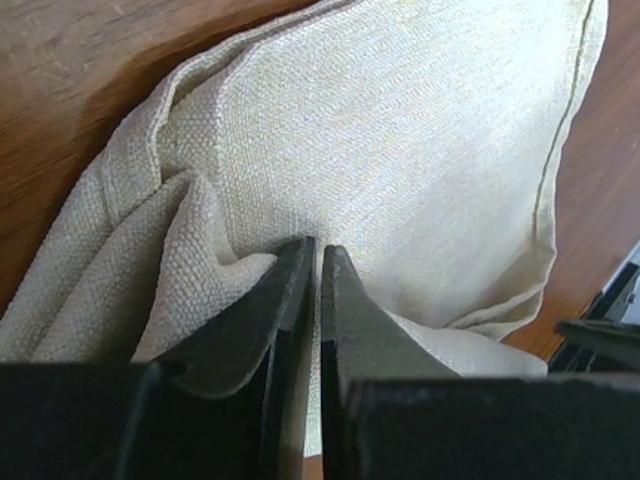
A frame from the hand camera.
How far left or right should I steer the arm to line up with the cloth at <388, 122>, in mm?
19 mm right.

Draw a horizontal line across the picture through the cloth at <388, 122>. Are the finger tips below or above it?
Below.

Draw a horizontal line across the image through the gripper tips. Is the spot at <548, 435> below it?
Yes.

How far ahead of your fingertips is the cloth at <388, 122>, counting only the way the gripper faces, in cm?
~3.4 cm.

